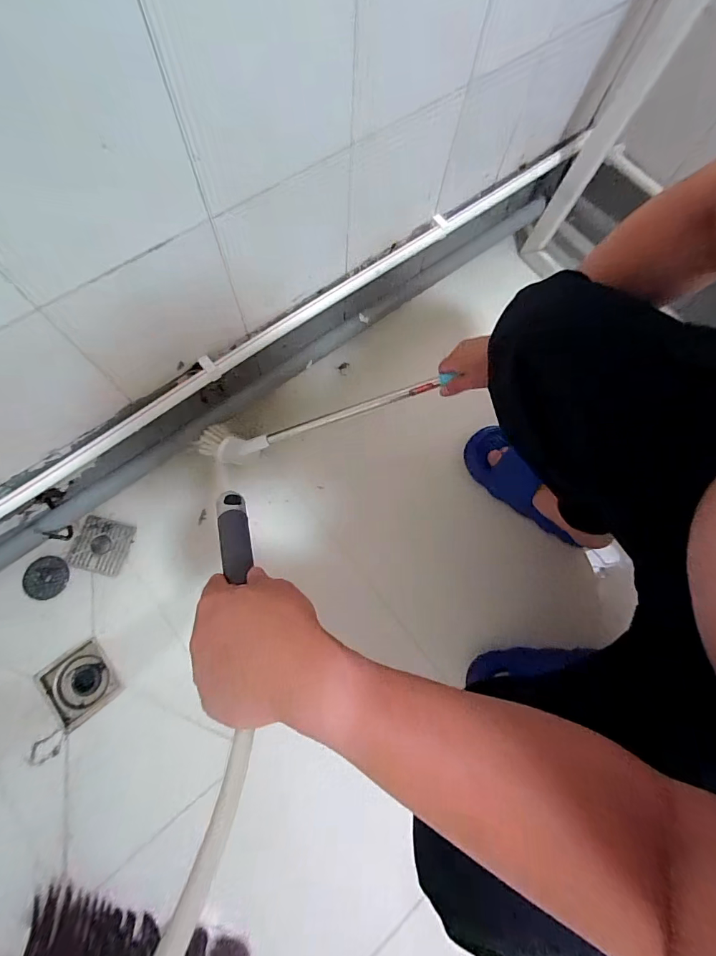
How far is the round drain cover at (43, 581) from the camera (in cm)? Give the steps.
Edge pixels: (22, 578), (69, 578)
Real span ≈ 8.1 cm
Span in the image = 69 - 22 = 47 px
Focal length ≈ 400 px
Depth = focal length × real span / span in the image = 400 × 8.1 / 47 = 68.9 cm
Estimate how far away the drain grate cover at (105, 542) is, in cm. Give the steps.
Edge pixels: (73, 538), (129, 553)
Real span ≈ 10.0 cm
Span in the image = √((129 - 73)² + (553 - 538)²) = 58 px
Depth = focal length × real span / span in the image = 400 × 10.0 / 58 = 69.0 cm
